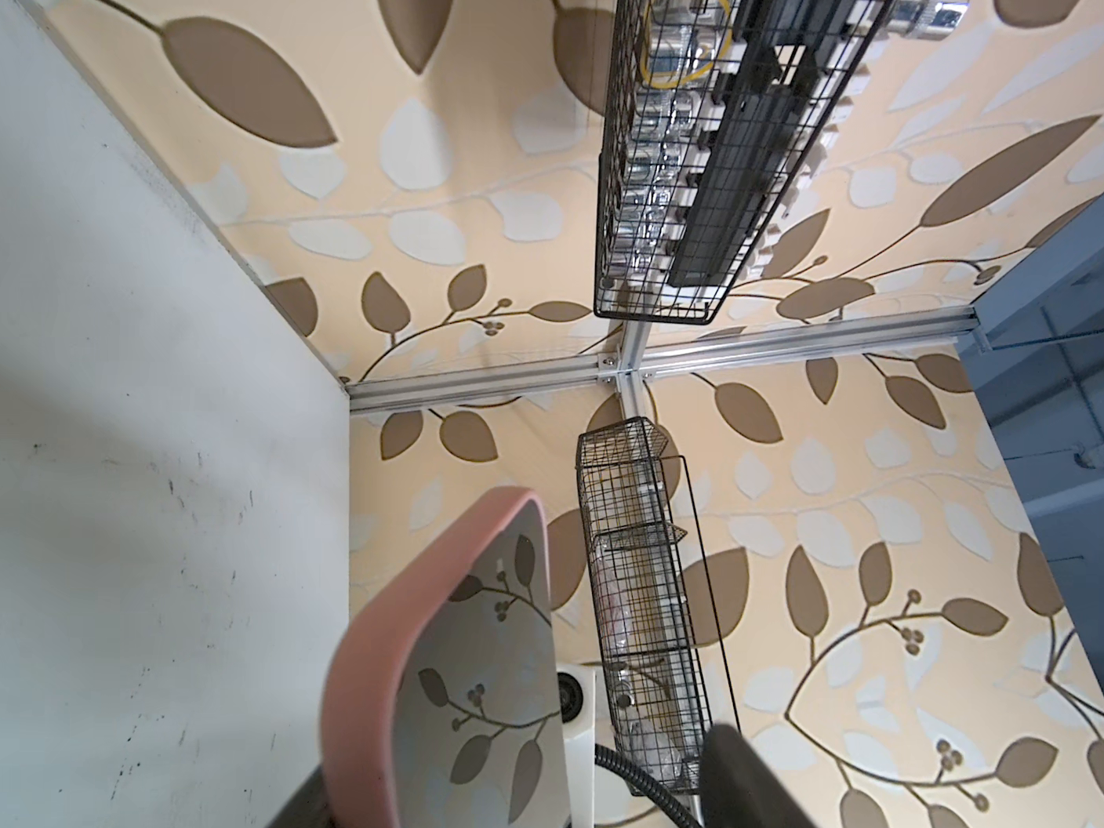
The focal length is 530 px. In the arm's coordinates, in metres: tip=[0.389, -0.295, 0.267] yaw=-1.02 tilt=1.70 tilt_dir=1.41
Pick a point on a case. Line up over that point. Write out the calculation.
Case: at (364, 678)
Spot straight below the gripper: left of the picture
Error right in the picture ≈ -0.016 m (measured in the arm's xy plane; from this camera angle, the point appears right of the landing spot)
Error up in the picture ≈ -0.028 m
Picture right, in the arm's axes = (cos(yaw), sin(yaw)) = (cos(-1.02), sin(-1.02)) = (0.523, -0.852)
Picture up, in the arm's axes = (-sin(yaw), cos(yaw)) = (0.852, 0.523)
Move = error right × picture right + error up × picture up = -0.016 × (0.523, -0.852) + (-0.028) × (0.852, 0.523) = (-0.032, -0.001) m
Target = tip + move = (0.389, -0.295) + (-0.032, -0.001) = (0.357, -0.296) m
Length of the move = √((-0.032)² + (-0.001)²) = 0.032 m
Lined up already (within 0.02 m)? 0.032 ≥ 0.02, so no
